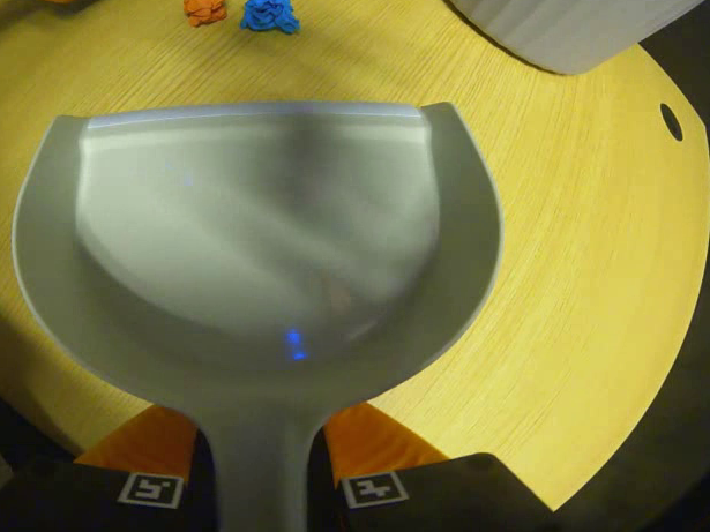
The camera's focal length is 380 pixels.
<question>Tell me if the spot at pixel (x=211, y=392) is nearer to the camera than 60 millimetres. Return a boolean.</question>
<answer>False</answer>
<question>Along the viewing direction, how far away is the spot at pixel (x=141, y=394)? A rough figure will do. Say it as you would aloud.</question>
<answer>One hundred two millimetres.</answer>
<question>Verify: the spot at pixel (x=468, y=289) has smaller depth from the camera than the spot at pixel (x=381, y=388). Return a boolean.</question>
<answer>False</answer>
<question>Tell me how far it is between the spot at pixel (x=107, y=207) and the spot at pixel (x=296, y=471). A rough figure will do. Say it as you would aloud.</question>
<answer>One hundred forty-seven millimetres.</answer>
